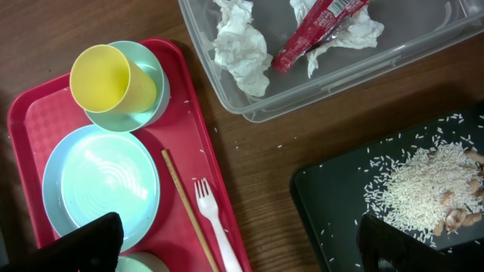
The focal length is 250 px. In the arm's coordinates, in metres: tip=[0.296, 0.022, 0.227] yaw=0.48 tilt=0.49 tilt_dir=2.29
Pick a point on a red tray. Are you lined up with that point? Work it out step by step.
Red tray: at (46, 114)
Where the gripper would land: (263, 170)
Gap right in the picture: about -0.337 m
Gap up in the picture: about 0.078 m
Picture right, in the arm's axes = (cos(yaw), sin(yaw)) = (cos(0.48), sin(0.48)) = (0.887, 0.462)
Picture up, in the arm's axes = (-sin(yaw), cos(yaw)) = (-0.462, 0.887)
Move = gap right * picture right + gap up * picture up = -0.337 * (0.887, 0.462) + 0.078 * (-0.462, 0.887) = (-0.335, -0.087) m
New position = tip + move = (0.296, 0.022) + (-0.335, -0.087) = (-0.039, -0.065) m
Distance to move = sqrt((-0.335)^2 + (-0.087)^2) = 0.346 m
Lined up (within 0.02 m)? 0.346 >= 0.02, so no
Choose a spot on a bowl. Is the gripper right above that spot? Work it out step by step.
Bowl: at (101, 180)
Where the gripper would land: (263, 170)
Gap right in the picture: about -0.236 m
Gap up in the picture: about -0.019 m
Picture right, in the arm's axes = (cos(yaw), sin(yaw)) = (cos(0.48), sin(0.48)) = (0.887, 0.462)
Picture up, in the arm's axes = (-sin(yaw), cos(yaw)) = (-0.462, 0.887)
Move = gap right * picture right + gap up * picture up = -0.236 * (0.887, 0.462) + (-0.019) * (-0.462, 0.887) = (-0.201, -0.126) m
New position = tip + move = (0.296, 0.022) + (-0.201, -0.126) = (0.095, -0.104) m
Distance to move = sqrt((-0.201)^2 + (-0.126)^2) = 0.237 m
Lined up (within 0.02 m)? 0.237 >= 0.02, so no
